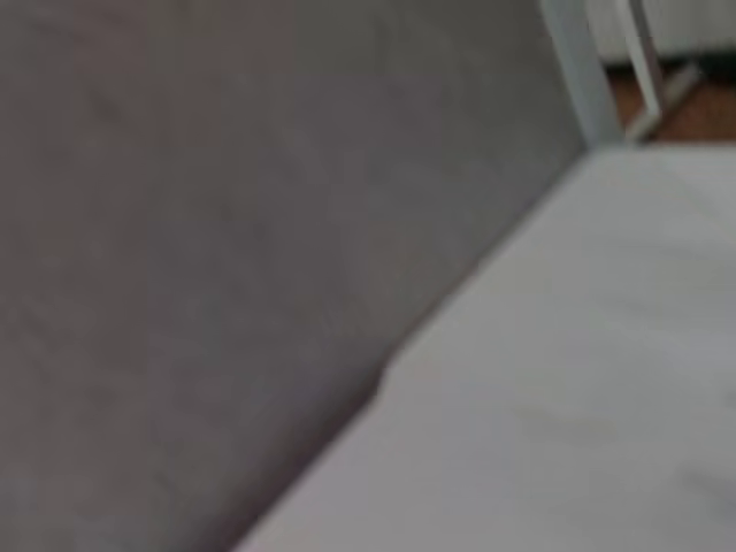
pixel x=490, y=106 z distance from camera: 70.3 cm
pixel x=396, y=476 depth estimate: 56.0 cm
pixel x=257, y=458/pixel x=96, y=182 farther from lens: pixel x=257, y=458
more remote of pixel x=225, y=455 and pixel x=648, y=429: pixel x=225, y=455
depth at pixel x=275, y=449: 63.3 cm
